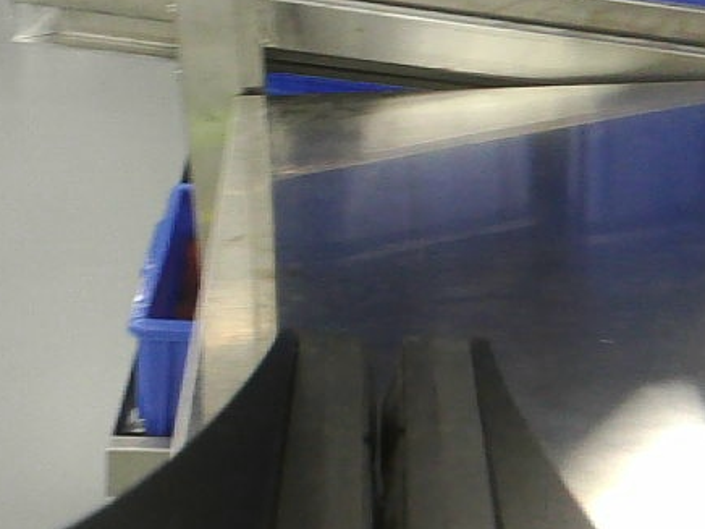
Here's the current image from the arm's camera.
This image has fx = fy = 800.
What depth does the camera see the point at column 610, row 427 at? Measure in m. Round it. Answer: 0.29
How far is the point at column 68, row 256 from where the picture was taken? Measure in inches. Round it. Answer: 73
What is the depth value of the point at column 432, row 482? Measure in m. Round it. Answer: 0.08
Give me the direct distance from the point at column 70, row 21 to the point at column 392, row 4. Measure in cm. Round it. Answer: 27
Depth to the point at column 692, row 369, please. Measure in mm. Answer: 330
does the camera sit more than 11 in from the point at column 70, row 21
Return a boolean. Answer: true
